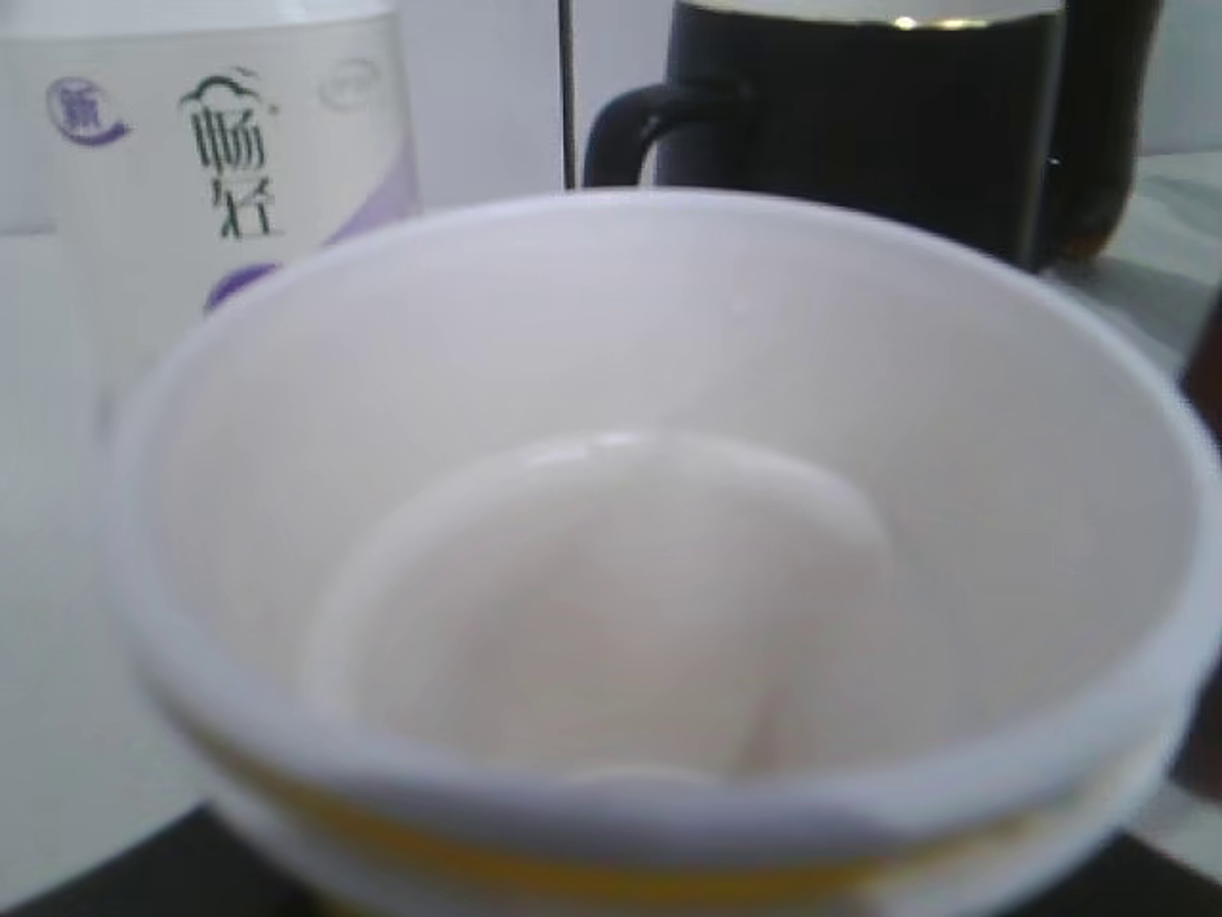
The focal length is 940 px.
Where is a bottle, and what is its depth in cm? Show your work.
Pixel: (226, 138)
Edges: (53, 202), (405, 94)
Size in the image = √((405 - 53)² + (202 - 94)²) = 368 px
True size ≈ 5.4 cm
Distance from the camera = focal length × true size / size in the image = 940 × 5.4 / 368 = 13.8 cm
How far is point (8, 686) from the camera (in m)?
0.149
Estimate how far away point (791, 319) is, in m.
0.098
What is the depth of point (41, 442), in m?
0.209
